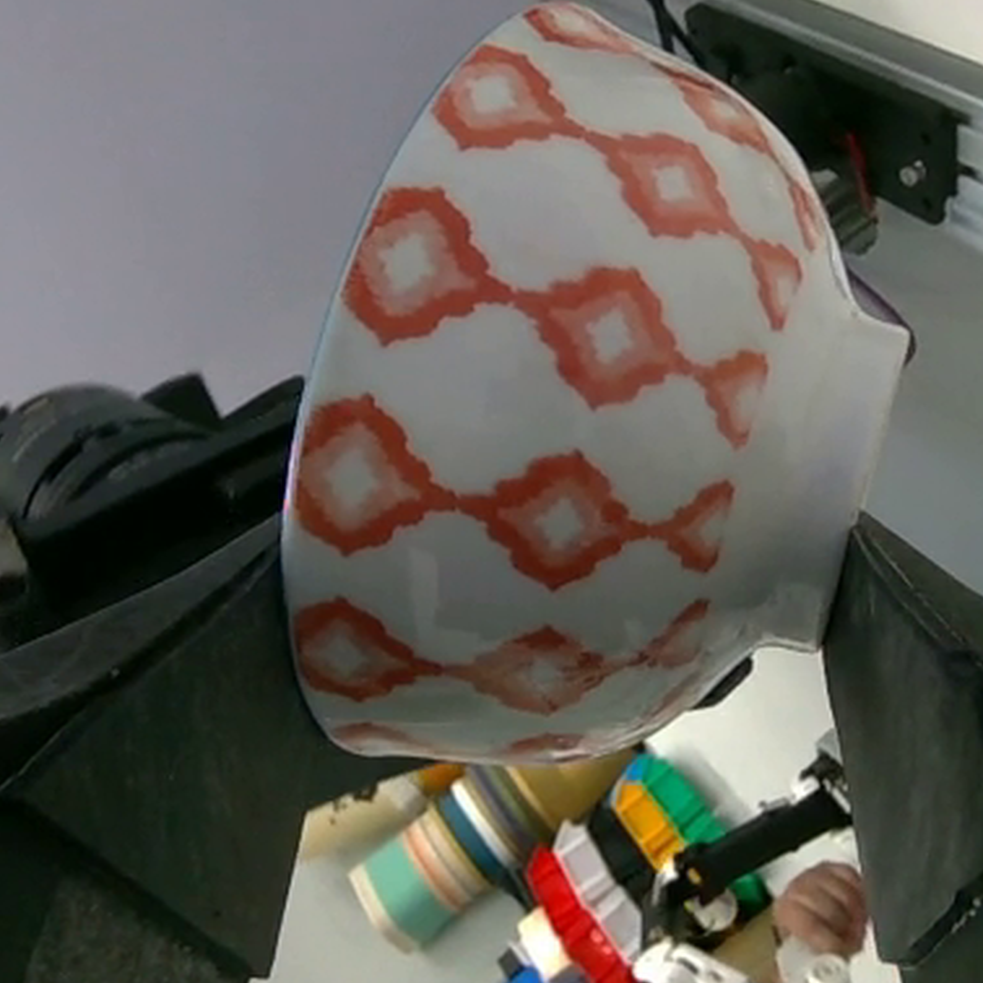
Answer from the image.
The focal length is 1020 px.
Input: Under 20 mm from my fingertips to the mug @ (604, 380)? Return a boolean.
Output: False
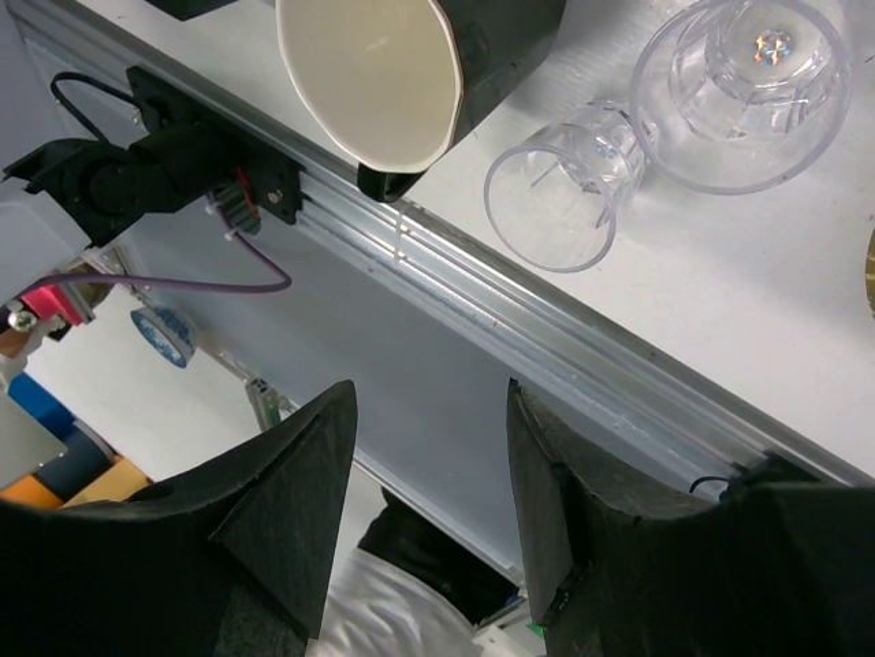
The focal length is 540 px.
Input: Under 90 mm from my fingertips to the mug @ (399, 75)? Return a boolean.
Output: False
